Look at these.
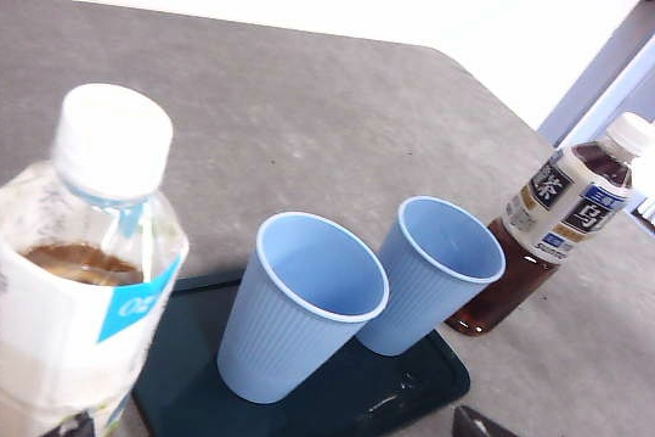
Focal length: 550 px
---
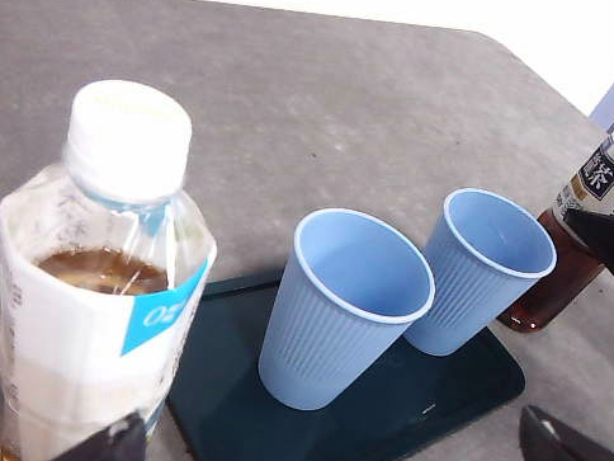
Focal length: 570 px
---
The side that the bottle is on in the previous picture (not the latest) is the right.
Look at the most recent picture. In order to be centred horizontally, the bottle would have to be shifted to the right.
